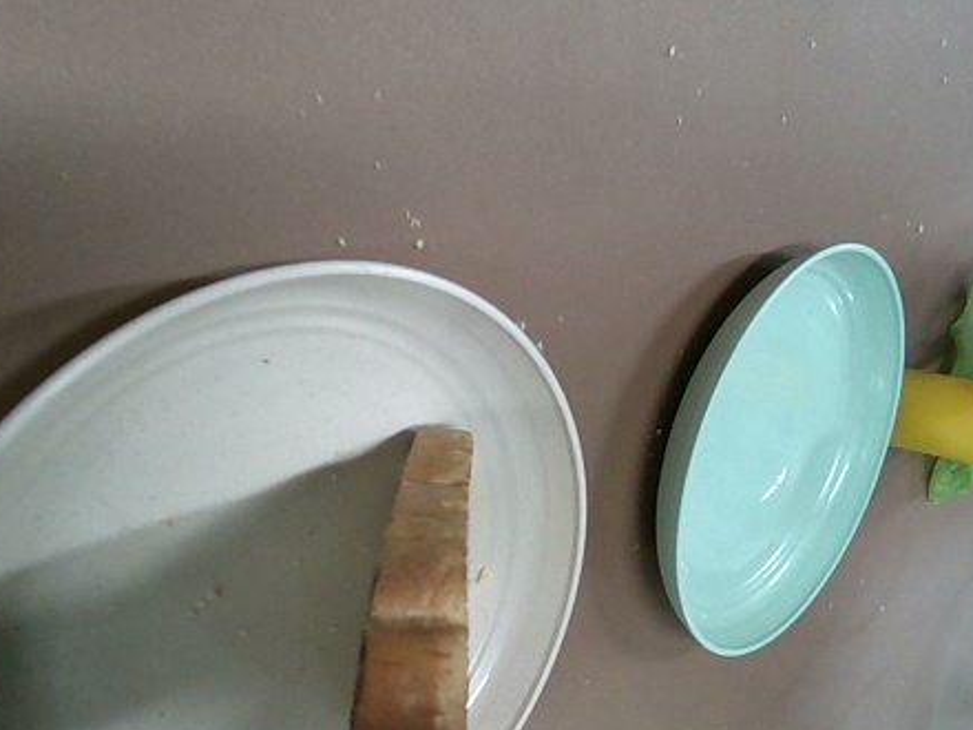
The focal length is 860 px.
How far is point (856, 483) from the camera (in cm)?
48.3
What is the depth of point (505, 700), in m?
0.307
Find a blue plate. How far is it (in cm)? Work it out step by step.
Location: (777, 450)
Edge pixels: (709, 650), (843, 247)
Size in pixels = sqrt((843 - 709)^2 + (650 - 247)^2) = 425 px
Actual size ≈ 19.4 cm
Depth = focal length * actual size / size in pixels = 860 * 19.4 / 425 = 39.3 cm
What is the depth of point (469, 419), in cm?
26.4
